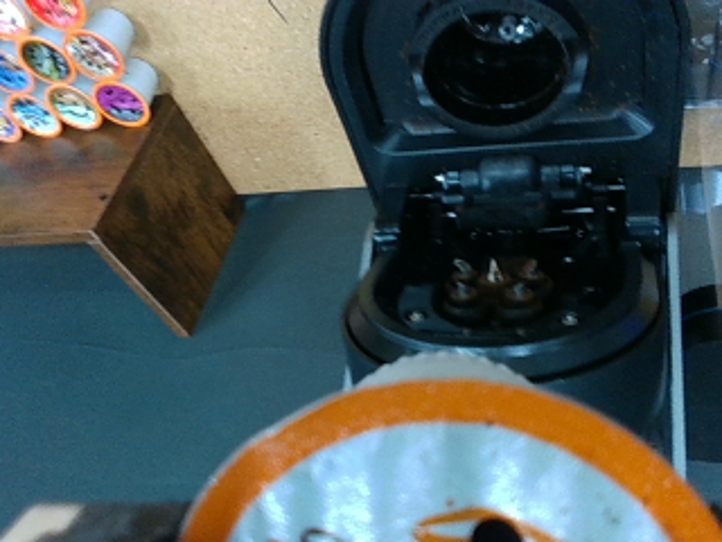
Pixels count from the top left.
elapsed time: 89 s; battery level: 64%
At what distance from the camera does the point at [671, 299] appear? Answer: ~24.1 cm
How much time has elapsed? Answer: The elapsed time is 89 s.
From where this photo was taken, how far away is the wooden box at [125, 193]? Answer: ~59.1 cm
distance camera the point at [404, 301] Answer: ~24.2 cm
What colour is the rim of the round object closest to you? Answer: Orange.
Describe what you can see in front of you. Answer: A black coffee machine stands on a dark surface, with a coffee pod that has an orange rim held close to the camera. To the left, a stack of colourful pods sits on a brown wooden stand. Behind them is a tan, speckled board.
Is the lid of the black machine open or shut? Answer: The lid of the black machine is open.
